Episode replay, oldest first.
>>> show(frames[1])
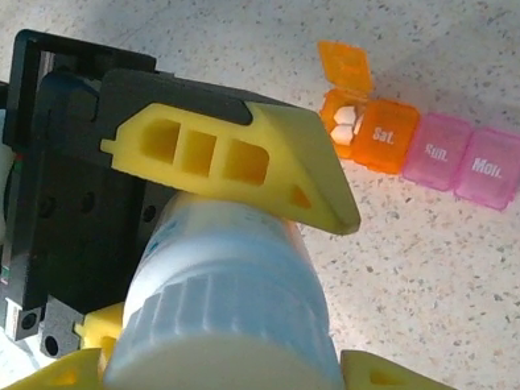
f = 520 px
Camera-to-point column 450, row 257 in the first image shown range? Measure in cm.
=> 30.3
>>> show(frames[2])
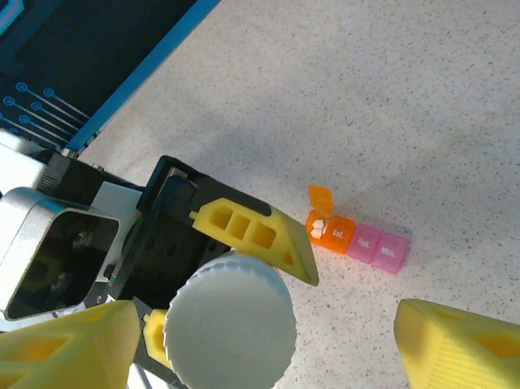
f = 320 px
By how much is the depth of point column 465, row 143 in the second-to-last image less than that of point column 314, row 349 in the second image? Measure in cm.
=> 7.0
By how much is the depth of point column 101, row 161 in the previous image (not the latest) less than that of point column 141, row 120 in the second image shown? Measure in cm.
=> 48.0
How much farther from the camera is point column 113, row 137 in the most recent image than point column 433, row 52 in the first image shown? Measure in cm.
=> 31.9
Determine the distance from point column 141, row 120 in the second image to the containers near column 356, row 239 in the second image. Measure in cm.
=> 46.7
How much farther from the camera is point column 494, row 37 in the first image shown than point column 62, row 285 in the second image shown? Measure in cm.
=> 17.5
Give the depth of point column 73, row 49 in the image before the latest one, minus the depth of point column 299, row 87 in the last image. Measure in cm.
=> -33.6
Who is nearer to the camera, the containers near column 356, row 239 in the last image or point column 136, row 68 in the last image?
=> containers near column 356, row 239 in the last image
